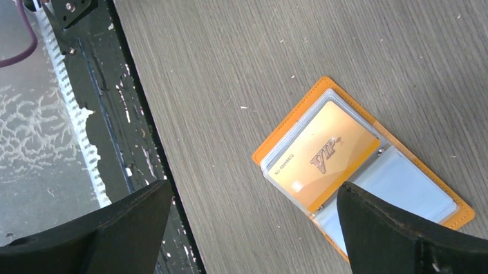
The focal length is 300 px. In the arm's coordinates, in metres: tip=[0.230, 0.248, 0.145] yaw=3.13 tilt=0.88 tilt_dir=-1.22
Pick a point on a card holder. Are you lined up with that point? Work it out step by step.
Card holder: pixel (329, 147)
Spot straight below the gripper: (308, 163)
Gap right in the image ≈ 0.017 m
Gap up in the image ≈ 0.014 m
Image right, in the arm's axes = (cos(yaw), sin(yaw)) = (cos(3.13), sin(3.13)) = (-1.000, 0.012)
Image up, in the arm's axes = (-sin(yaw), cos(yaw)) = (-0.012, -1.000)
Move = gap right × image right + gap up × image up = 0.017 × (-1.000, 0.012) + 0.014 × (-0.012, -1.000) = (-0.017, -0.014) m
Target = tip + move = (0.230, 0.248) + (-0.017, -0.014) = (0.213, 0.234) m
Length of the move = √((-0.017)² + (-0.014)²) = 0.022 m
Lined up (within 0.02 m)? 0.022 ≥ 0.02, so no
